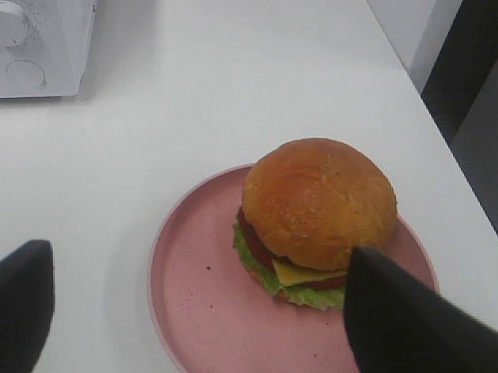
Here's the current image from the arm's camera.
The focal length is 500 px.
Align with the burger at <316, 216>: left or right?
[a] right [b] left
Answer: [a]
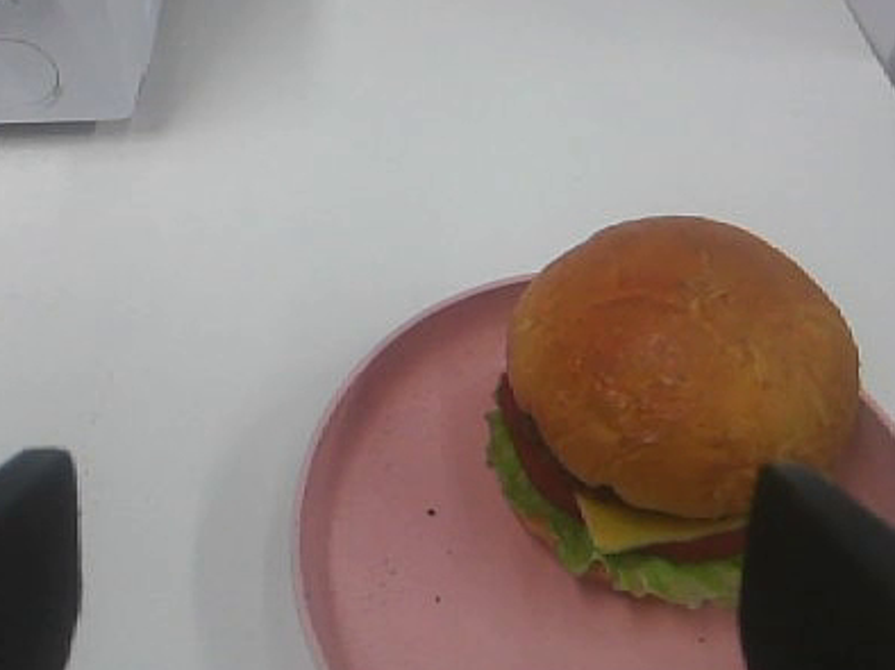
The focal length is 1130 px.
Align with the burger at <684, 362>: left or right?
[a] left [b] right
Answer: [b]
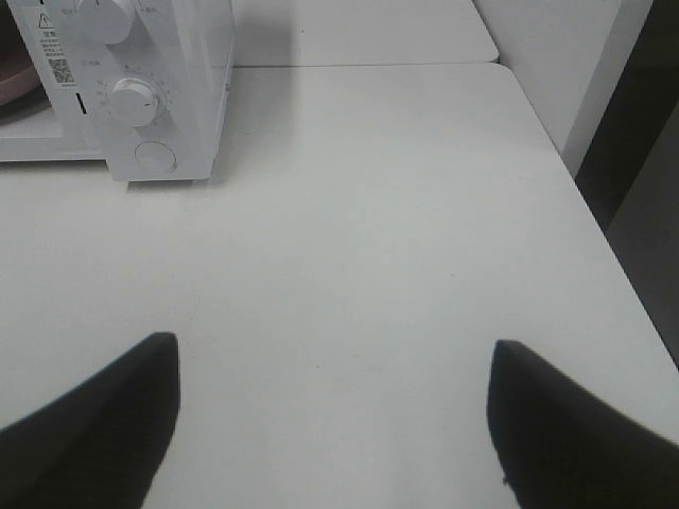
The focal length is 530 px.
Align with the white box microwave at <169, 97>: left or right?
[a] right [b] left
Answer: [b]
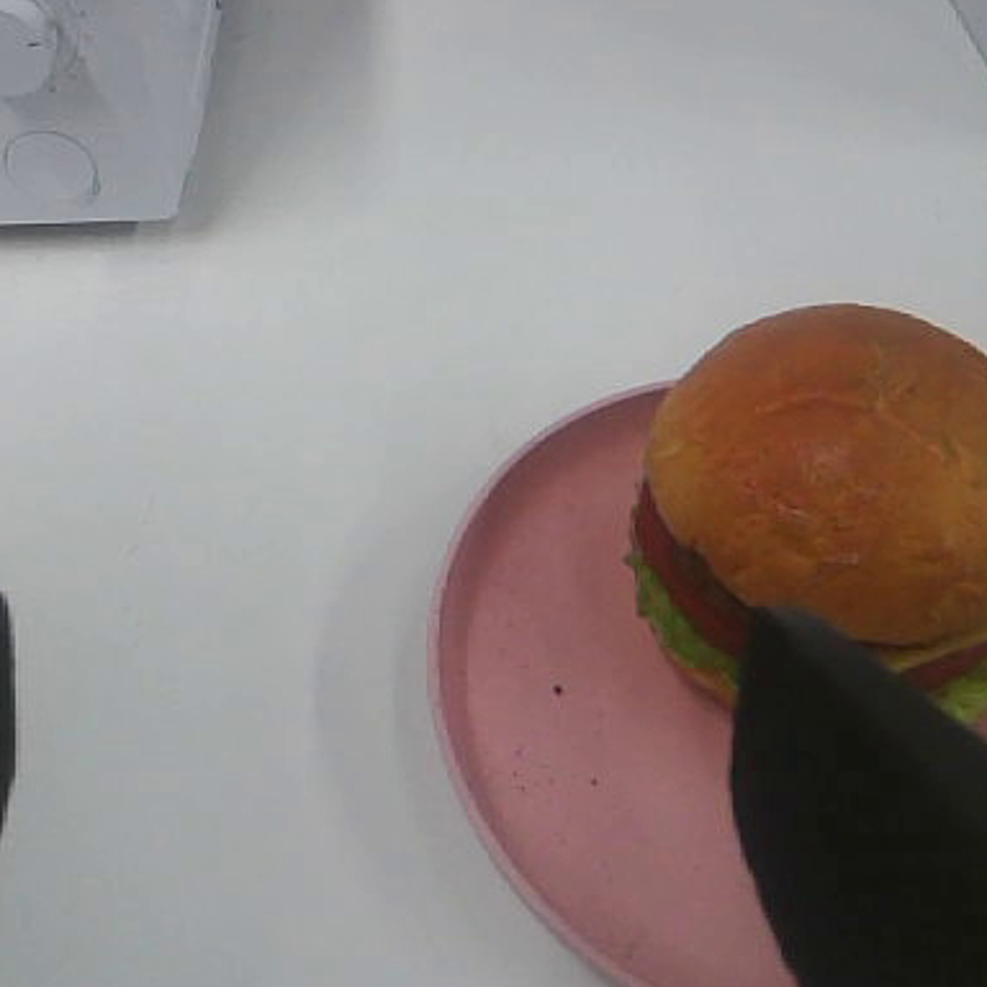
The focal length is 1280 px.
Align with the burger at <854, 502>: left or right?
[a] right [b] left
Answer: [a]
